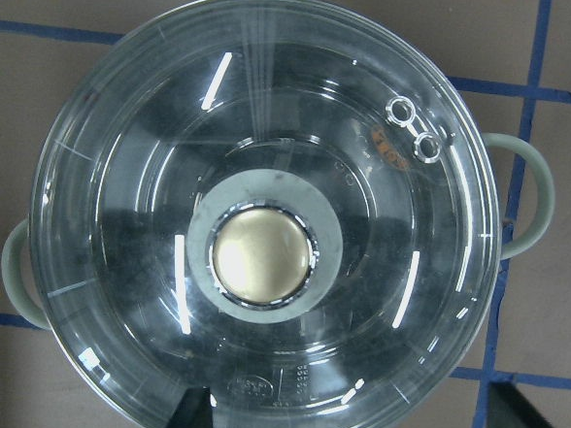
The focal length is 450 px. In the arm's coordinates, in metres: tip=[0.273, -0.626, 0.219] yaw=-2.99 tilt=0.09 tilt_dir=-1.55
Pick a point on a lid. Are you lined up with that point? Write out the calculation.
Lid: pixel (264, 216)
Spot straight below the gripper: (325, 293)
Error right in the image ≈ -0.029 m
Error up in the image ≈ 0.063 m
Image right, in the arm's axes = (cos(yaw), sin(yaw)) = (cos(-2.99), sin(-2.99)) = (-0.989, -0.151)
Image up, in the arm's axes = (-sin(yaw), cos(yaw)) = (0.151, -0.989)
Move = error right × image right + error up × image up = -0.029 × (-0.989, -0.151) + 0.063 × (0.151, -0.989) = (0.038, -0.058) m
Goal = tip + move = (0.273, -0.626) + (0.038, -0.058) = (0.311, -0.684) m
Distance to move = √(0.038² + (-0.058)²) = 0.069 m
Lined up (within 0.02 m)? 0.069 ≥ 0.02, so no
